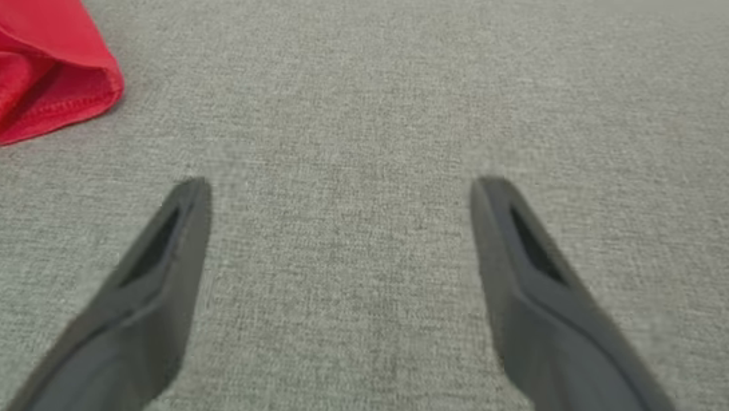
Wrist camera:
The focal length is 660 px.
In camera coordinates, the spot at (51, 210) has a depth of 21.1 cm.
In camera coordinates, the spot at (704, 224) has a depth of 22.6 cm.
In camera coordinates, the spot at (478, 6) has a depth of 35.1 cm.
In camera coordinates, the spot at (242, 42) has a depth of 29.8 cm.
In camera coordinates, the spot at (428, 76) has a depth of 28.2 cm.
